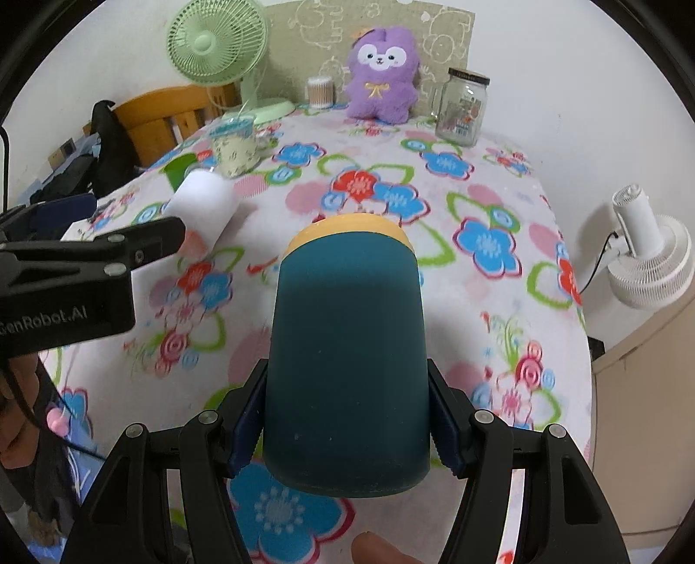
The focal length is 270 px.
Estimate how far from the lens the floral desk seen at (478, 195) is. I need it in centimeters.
30.0 centimetres
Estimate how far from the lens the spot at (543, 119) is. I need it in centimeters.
36.9 centimetres
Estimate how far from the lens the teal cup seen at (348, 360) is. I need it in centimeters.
8.2 centimetres
